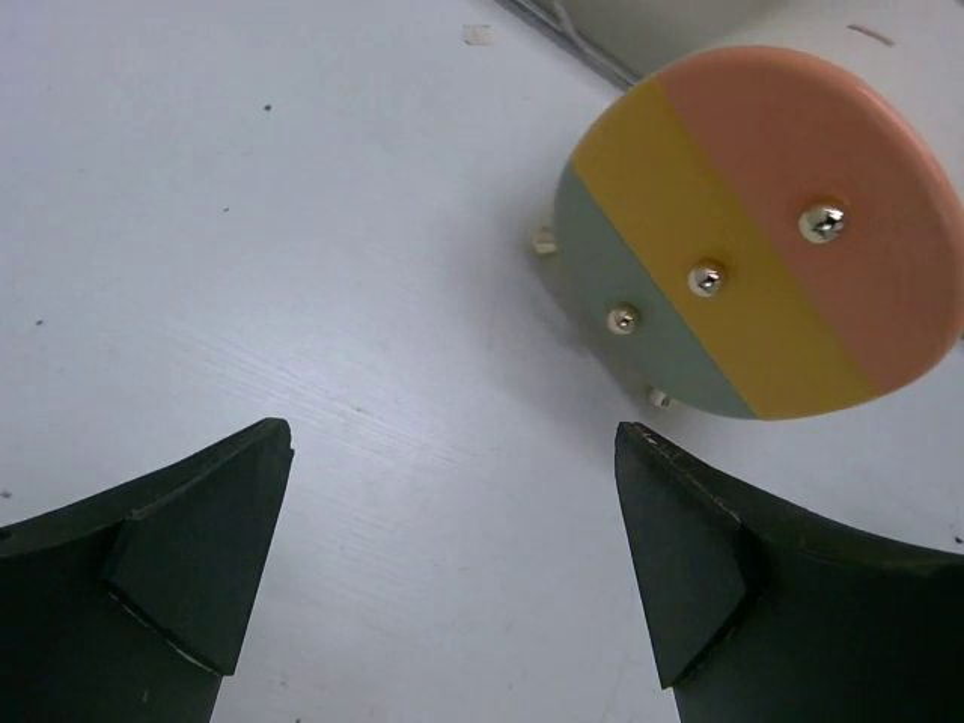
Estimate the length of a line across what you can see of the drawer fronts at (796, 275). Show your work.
Real size ≈ 21.4 cm
Opposite edges: (633, 88), (896, 389)
Size in pixels = √((896 - 633)² + (389 - 88)²) = 400 px
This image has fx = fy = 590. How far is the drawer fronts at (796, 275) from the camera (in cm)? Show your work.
Depth = focal length · real size / size in pixels = 590 · 21.4 / 400 = 31.6 cm
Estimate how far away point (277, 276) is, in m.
0.383
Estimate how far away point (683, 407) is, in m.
0.500
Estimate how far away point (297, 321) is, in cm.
38.1
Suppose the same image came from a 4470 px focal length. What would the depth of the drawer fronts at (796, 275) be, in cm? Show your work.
Depth = focal length · real size / size in pixels = 4470 · 21.4 / 400 = 239.1 cm
